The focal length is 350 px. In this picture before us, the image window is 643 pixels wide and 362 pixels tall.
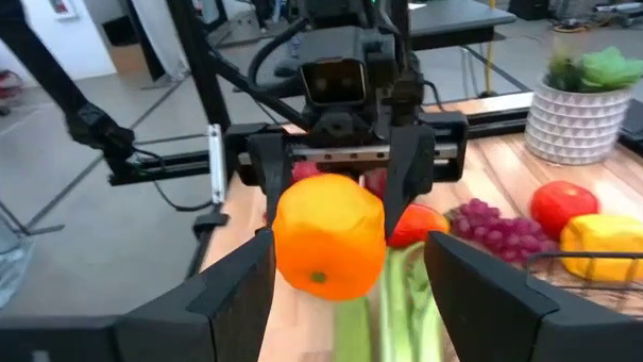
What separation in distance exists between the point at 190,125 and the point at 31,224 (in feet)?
4.628

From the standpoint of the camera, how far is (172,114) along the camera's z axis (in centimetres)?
345.2

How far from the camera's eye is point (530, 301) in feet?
0.203

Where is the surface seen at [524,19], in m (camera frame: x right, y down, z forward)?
(2.602, -2.063, 4.370)

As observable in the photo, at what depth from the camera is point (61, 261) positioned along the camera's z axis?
6.047 ft

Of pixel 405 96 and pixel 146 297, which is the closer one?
pixel 405 96

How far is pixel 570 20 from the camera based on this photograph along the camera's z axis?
12.648ft

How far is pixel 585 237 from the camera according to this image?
1.211 ft

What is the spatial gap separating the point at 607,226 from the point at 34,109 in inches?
219.74

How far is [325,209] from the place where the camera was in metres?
0.192

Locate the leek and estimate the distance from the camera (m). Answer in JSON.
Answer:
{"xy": [394, 309], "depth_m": 0.369}

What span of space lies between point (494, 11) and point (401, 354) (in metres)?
0.978

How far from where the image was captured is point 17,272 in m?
1.791

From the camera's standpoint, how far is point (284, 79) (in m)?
0.963

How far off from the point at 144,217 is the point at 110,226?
7.91 inches

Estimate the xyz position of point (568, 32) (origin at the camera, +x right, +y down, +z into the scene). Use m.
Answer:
(2.680, -1.612, 3.701)

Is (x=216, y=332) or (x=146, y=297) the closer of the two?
(x=216, y=332)

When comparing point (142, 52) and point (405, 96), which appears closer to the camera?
point (405, 96)
